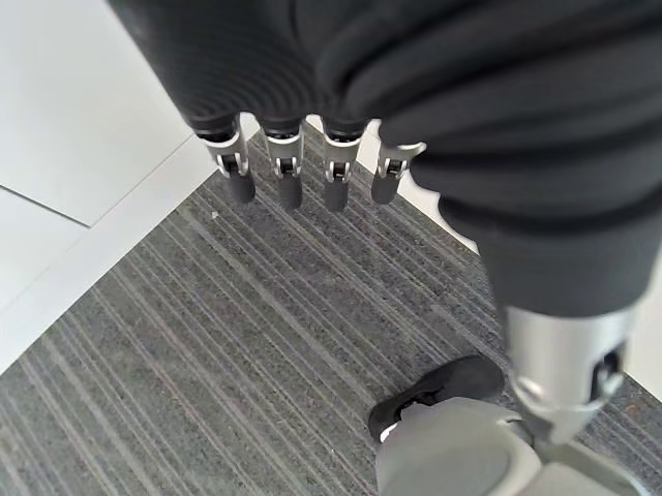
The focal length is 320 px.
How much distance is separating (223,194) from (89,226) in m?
0.201

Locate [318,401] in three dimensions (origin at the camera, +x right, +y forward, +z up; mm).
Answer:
(-32, 474, -199)

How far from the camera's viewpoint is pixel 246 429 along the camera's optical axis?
472mm

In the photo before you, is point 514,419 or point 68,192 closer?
point 514,419

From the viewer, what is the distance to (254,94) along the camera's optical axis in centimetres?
7.7

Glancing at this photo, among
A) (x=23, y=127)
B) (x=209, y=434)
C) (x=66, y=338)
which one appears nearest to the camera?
(x=23, y=127)

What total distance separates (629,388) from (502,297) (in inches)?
21.37

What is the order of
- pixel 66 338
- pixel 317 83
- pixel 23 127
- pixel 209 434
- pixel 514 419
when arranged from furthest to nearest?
pixel 66 338 → pixel 209 434 → pixel 23 127 → pixel 514 419 → pixel 317 83

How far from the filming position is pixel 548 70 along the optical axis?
0.039 m

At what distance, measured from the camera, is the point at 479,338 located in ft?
1.553

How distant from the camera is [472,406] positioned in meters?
0.247

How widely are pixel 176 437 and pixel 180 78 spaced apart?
54.2 cm

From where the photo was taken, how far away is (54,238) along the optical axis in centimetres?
44.9

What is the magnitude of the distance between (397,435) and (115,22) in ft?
1.616

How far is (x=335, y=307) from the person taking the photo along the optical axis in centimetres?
50.3

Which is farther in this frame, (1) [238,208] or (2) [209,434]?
(1) [238,208]

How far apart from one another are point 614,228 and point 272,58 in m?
0.066

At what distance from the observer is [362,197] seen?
543 millimetres

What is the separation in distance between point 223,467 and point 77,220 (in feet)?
1.343

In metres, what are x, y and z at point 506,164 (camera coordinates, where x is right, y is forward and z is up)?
(0.025, 0.049, 0.015)

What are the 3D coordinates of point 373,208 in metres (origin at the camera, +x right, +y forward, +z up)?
(0.056, 0.538, 0.097)

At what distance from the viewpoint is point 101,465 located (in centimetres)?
47.5
